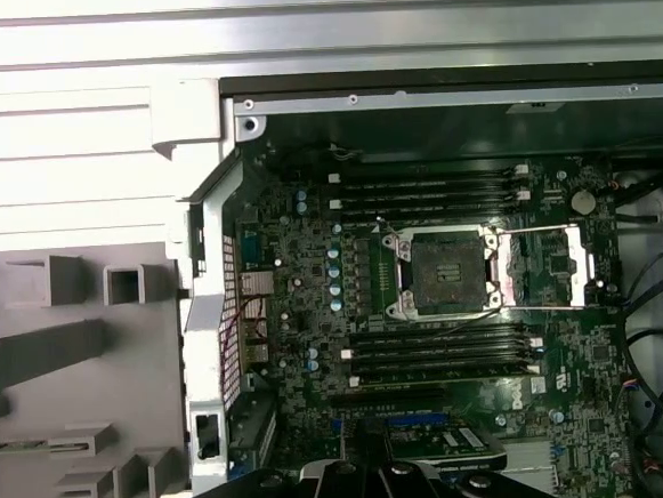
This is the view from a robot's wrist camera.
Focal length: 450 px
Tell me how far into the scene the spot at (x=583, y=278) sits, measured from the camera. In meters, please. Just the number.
0.314
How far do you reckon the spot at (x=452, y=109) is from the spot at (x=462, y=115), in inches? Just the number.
0.9
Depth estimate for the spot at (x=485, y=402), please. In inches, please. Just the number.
14.1
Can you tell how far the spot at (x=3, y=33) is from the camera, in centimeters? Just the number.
39.0
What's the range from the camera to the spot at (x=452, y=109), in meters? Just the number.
0.229
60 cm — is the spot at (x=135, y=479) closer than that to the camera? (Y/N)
Y
